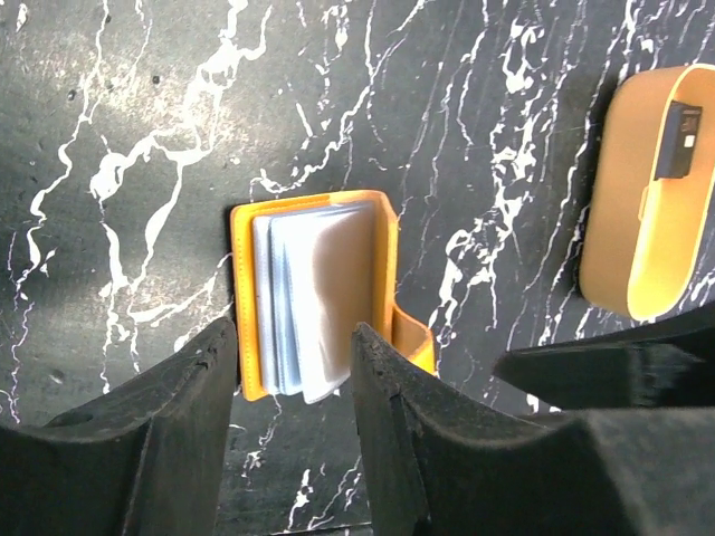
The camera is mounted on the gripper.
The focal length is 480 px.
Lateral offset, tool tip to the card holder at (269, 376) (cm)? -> 1.3 left
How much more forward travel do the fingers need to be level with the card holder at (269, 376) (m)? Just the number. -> 0.039
